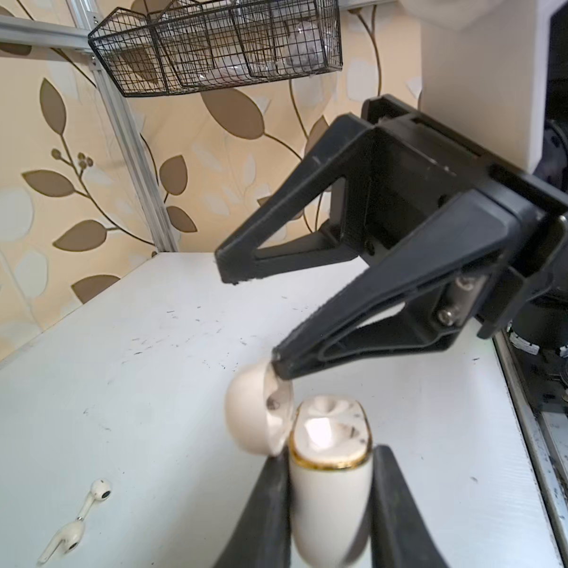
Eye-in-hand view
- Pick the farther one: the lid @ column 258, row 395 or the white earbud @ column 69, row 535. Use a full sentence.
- Between the white earbud @ column 69, row 535 and the lid @ column 258, row 395, the one that lies farther from the camera is the white earbud.
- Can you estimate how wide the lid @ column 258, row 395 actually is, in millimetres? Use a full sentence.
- The physical width of the lid @ column 258, row 395 comes out to 19 mm.
